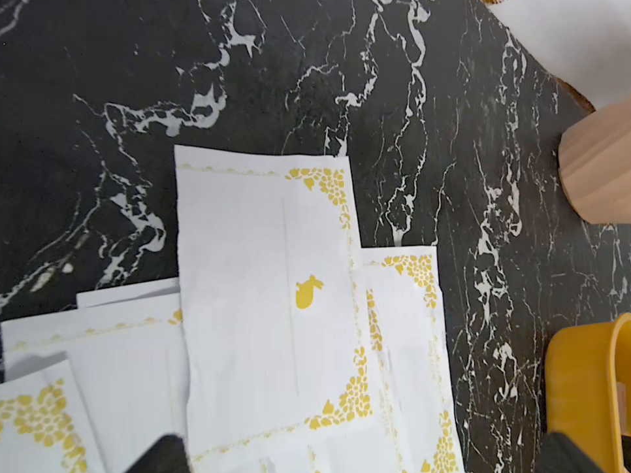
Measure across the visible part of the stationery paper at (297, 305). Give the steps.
Physical span: about 9.5 cm
Edge pixels: (183, 311), (363, 303)
Span in the image = sqrt((363 - 183)^2 + (311 - 303)^2) = 180 px
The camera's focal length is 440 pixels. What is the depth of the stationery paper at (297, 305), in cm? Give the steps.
Depth = focal length * physical span / span in the image = 440 * 9.5 / 180 = 23.2 cm
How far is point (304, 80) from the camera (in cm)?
28.6
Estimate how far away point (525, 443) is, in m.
0.345
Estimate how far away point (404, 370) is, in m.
0.275
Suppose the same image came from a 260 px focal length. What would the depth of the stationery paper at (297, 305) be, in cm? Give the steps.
Depth = focal length * physical span / span in the image = 260 * 9.5 / 180 = 13.7 cm
